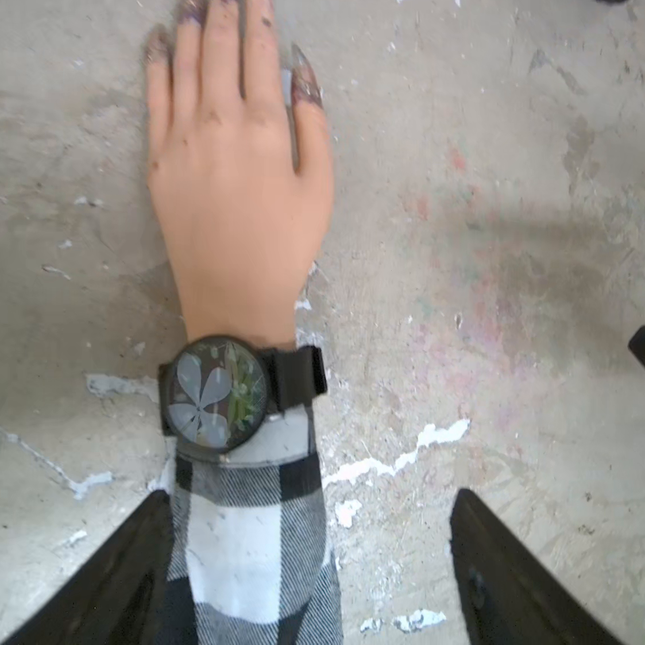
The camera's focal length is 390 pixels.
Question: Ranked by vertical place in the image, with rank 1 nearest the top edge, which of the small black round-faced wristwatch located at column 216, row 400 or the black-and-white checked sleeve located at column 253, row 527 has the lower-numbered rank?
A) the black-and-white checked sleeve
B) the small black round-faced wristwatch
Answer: B

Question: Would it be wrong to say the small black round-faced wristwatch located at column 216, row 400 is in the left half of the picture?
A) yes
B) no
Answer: B

